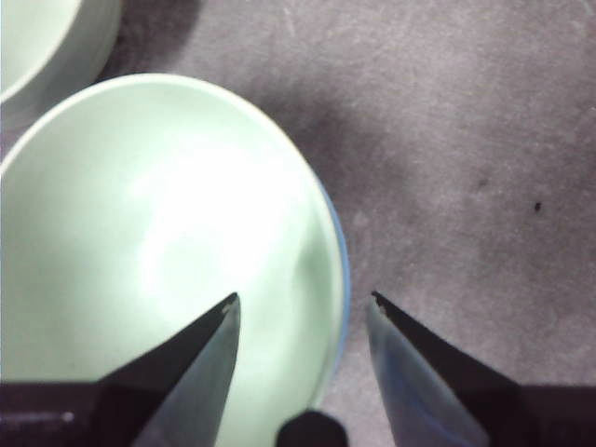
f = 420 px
(1) What's the lateral misalignment of the green bowl at <158, 197> relative to the jaws? [meters]
Solution: left 0.065 meters
(2) Along the approach axis only, how far from the fingertips to the green bowl at <158, 197>? [meters]
Solution: 0.064 meters
(3) What's the gripper-frame vertical offset between the gripper's line and the green bowl at <158, 197>? [meters]
Solution: up 0.015 meters
